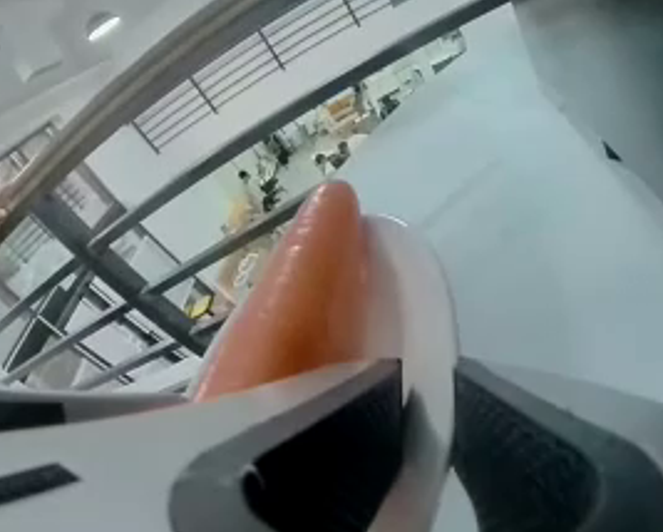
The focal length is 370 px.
The range from the camera to point [475, 431] is 0.098 m.
The direct distance between point [482, 63] and point [401, 185] works out to 0.199 m.
The depth of point [391, 416] is 0.110 m.
The distance between the lens and point [401, 185] is 0.297 m.
